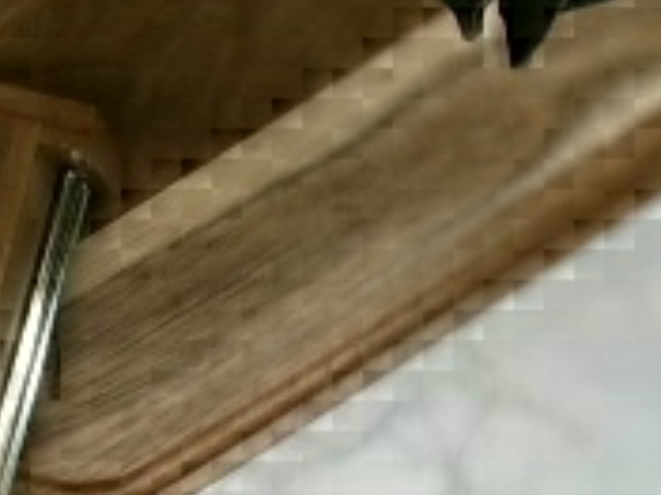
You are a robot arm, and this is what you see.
[INFO] the surface at (x=254, y=43) range from camera: 39 centimeters.
[INFO] the surface at (x=349, y=119)–the surface at (x=77, y=270) distance: 10 centimeters.
[INFO] the surface at (x=406, y=69) ↔ the surface at (x=145, y=485) distance: 16 centimeters.
